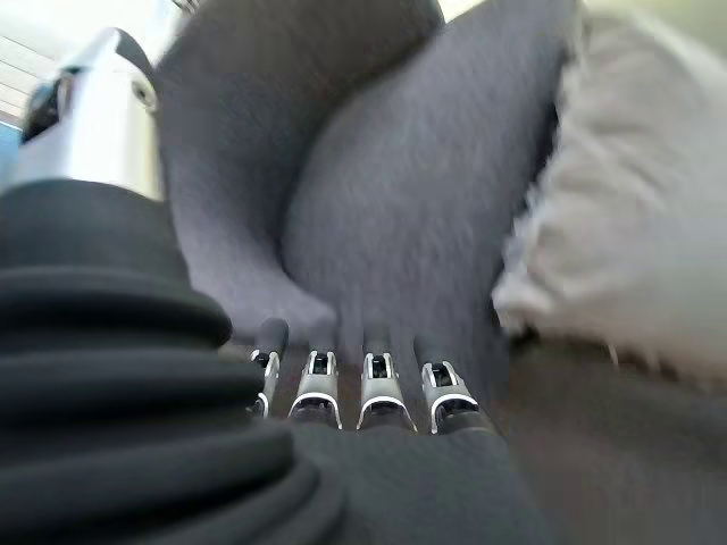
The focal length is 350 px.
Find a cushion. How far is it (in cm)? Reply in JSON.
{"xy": [629, 217], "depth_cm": 34.8}
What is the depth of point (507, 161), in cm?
42.4
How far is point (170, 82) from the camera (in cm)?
76.8
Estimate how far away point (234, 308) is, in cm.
48.4
